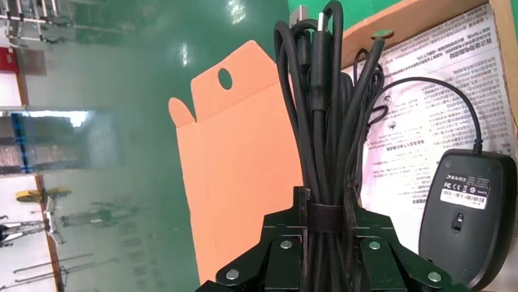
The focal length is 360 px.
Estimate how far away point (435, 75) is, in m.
0.282
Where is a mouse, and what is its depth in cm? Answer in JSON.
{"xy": [467, 214], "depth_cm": 26.0}
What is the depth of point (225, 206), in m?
0.443
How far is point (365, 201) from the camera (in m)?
0.351
